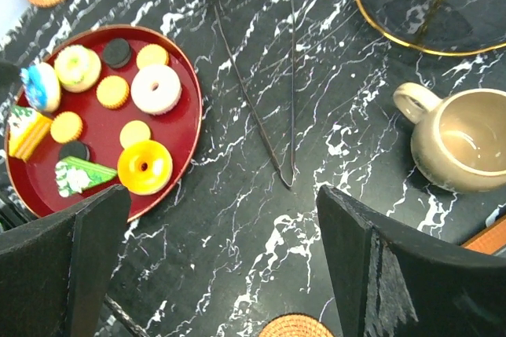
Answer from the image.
Versus the beige mug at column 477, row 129, is the white donut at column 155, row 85 further right or further left in the image?
Options: left | right
Answer: left
Which horizontal side of the robot's hand does the green cake slice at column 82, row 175 occupy in the photo?
Options: left | right
Answer: left
which way does the green cake slice move in the image to get to the white donut, up or down?
Options: down | up
Answer: up
